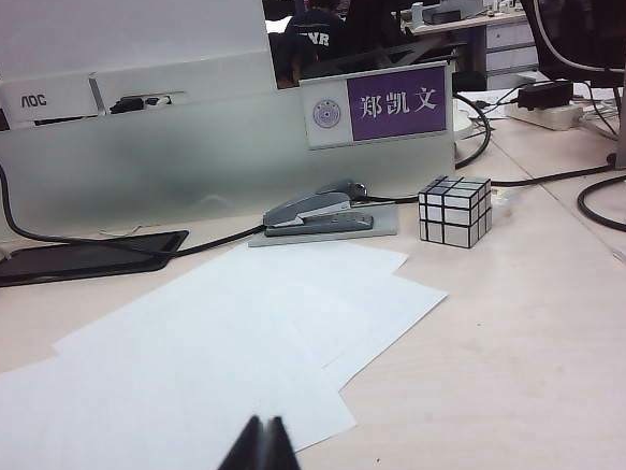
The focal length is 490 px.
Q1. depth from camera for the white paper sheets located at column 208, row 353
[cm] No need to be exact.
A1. Its depth is about 41 cm.

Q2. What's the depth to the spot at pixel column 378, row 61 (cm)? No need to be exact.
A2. Approximately 74 cm.

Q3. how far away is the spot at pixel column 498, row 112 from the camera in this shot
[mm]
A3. The depth is 1018 mm.

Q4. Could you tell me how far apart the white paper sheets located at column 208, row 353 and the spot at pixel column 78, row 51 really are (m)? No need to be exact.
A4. About 0.64 m.

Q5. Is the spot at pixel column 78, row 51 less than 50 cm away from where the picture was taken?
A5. No

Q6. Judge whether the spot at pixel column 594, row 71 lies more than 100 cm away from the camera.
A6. No

